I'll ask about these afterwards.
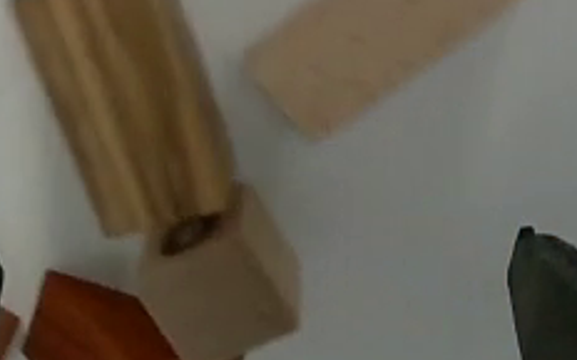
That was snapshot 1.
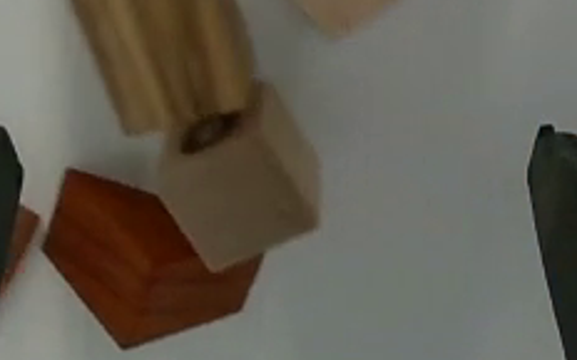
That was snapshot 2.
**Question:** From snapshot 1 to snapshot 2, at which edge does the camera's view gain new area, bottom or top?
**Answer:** bottom

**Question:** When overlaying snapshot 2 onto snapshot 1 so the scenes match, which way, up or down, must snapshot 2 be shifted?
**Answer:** down

